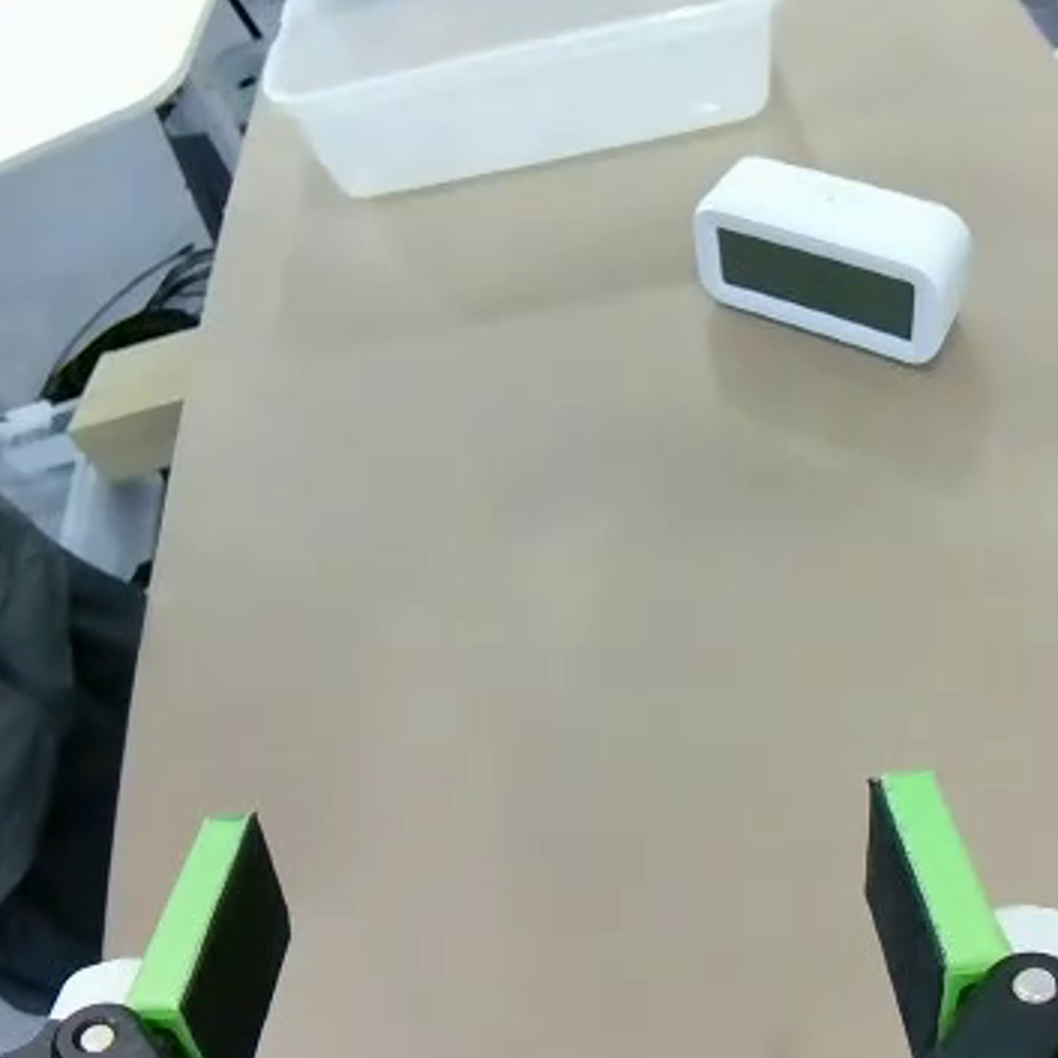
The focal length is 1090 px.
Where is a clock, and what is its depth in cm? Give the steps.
Position in the image: (855, 262)
Edges: (695, 211), (961, 295)
Apparent size = sqrt((961 - 695)^2 + (295 - 211)^2) = 279 px
Physical size: about 14.1 cm
Depth = focal length * physical size / apparent size = 1090 * 14.1 / 279 = 55.1 cm
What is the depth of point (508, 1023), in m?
0.409
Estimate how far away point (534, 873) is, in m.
0.442
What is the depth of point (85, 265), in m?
2.380
